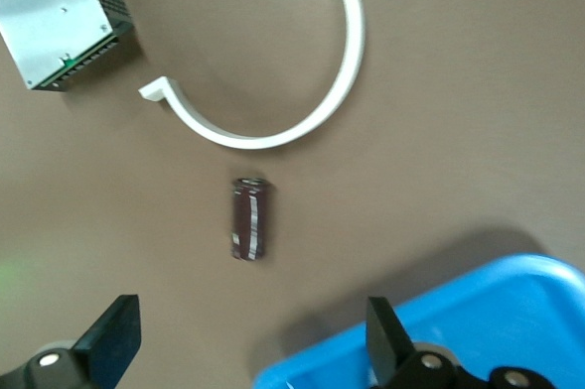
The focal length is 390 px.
<question>Measuring distance in pixels from the image's bottom edge, which of the white curved clip or the brown cylinder @ (x=251, y=218) is farther? Format: JSON</question>
<answer>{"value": "the white curved clip"}</answer>
<question>Taking the top-left corner as the origin, which would have the maximum y pixel coordinate, the white curved clip or the brown cylinder @ (x=251, y=218)? Format: JSON</question>
<answer>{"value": "the brown cylinder"}</answer>
